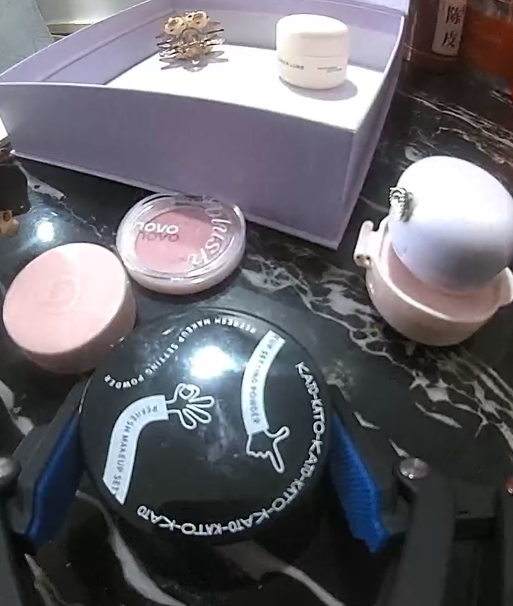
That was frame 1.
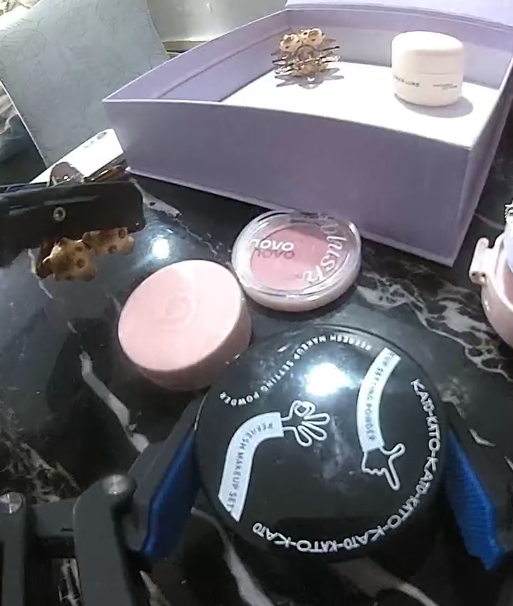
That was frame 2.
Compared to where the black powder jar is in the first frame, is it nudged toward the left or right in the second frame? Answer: Right.
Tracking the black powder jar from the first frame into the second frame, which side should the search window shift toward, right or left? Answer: Right.
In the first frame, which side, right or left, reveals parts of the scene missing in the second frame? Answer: Right.
